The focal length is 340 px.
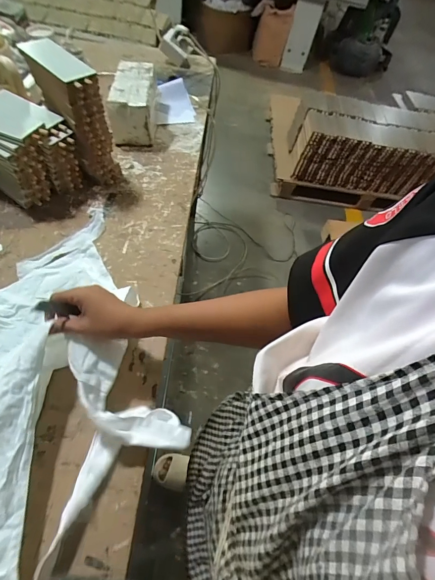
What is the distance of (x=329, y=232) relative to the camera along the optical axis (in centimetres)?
197.8

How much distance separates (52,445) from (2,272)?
0.35 m

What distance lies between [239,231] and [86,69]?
1.41 metres

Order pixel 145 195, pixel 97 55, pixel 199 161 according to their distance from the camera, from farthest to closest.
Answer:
pixel 97 55
pixel 199 161
pixel 145 195

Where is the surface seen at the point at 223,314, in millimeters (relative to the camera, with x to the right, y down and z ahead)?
(8, 33, 458)

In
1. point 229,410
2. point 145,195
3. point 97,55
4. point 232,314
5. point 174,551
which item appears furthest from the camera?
point 97,55

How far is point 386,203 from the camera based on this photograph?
2.23m

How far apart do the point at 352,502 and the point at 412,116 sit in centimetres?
273.5

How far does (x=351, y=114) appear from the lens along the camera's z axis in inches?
81.71

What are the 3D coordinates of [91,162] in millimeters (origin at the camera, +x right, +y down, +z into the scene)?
(-286, -288, 773)

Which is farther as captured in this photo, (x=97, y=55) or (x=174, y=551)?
(x=97, y=55)

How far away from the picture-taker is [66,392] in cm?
52.6

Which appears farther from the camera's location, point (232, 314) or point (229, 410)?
point (229, 410)

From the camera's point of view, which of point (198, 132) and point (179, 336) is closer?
point (179, 336)

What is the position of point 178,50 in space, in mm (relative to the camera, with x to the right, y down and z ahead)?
(-153, -941, 1339)

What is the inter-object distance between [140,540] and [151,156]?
1.15 metres

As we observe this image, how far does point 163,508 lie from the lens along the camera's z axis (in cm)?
111.6

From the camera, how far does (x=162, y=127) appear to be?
984 millimetres

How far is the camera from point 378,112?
2.13 m

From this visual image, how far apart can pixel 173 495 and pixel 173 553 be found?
0.16 metres

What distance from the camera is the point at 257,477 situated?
267 mm

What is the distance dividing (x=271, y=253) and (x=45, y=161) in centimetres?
138.6

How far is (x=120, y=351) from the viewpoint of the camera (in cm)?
51.3
